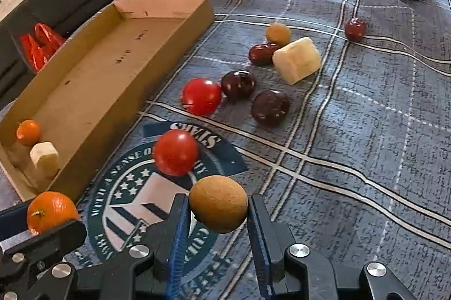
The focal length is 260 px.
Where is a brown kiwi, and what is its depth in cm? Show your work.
Location: (218, 203)
Endpoints: (198, 181), (241, 224)
Size in pixels = √((241 − 198)² + (224 − 181)²) = 61 px
Real size ≈ 2.8 cm
Depth = focal length × real size ÷ size in pixels = 260 × 2.8 ÷ 61 = 11.9 cm
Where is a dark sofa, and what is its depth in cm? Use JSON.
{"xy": [48, 12], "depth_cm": 94.4}
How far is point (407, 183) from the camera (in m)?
0.137
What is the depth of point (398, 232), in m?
0.122
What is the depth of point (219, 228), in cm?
11.1
